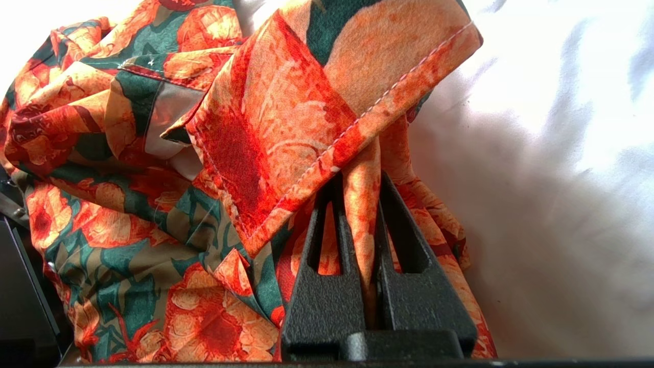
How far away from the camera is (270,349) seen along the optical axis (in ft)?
0.730

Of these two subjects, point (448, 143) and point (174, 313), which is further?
point (174, 313)

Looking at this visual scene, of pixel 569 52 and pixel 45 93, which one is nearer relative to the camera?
pixel 569 52

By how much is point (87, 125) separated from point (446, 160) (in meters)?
0.237

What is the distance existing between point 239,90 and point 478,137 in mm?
149

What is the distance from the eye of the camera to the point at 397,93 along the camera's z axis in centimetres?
7.9

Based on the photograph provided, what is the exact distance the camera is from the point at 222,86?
0.359 ft

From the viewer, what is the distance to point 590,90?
0.567ft

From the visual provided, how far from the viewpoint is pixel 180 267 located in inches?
9.92

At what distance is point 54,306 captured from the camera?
0.350 meters

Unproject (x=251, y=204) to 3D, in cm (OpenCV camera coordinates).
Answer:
(-2.7, 0.7, 11.6)

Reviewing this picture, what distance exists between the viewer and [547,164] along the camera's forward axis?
17.7cm

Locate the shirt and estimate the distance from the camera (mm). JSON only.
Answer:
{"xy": [286, 118], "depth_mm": 93}

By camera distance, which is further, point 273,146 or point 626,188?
point 626,188

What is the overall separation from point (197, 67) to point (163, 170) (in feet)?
0.282

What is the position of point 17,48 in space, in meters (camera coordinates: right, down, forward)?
(-0.403, -0.175, 0.426)

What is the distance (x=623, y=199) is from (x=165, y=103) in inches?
10.39

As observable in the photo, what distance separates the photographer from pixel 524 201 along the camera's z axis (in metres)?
0.179
